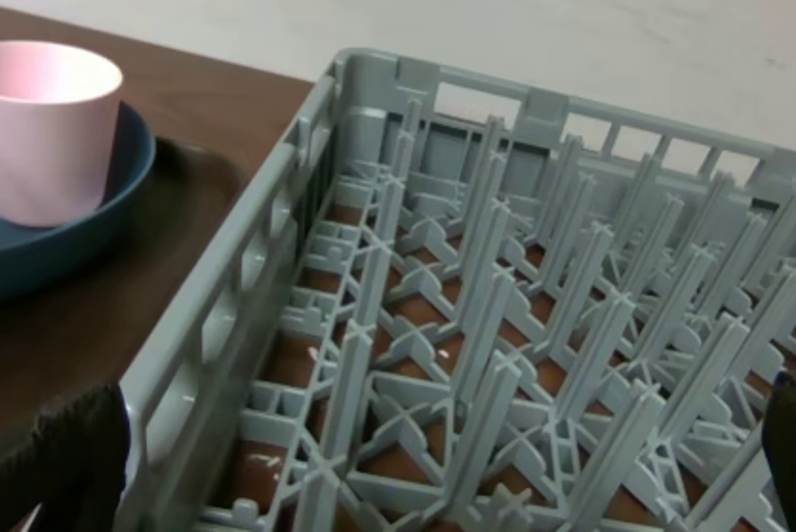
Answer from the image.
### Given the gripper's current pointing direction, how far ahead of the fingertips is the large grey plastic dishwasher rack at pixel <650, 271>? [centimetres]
27.2

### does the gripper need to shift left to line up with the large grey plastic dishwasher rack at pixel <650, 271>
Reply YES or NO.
NO

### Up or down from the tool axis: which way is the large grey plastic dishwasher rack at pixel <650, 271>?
down

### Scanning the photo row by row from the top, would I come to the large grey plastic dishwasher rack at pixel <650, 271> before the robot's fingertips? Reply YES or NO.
YES

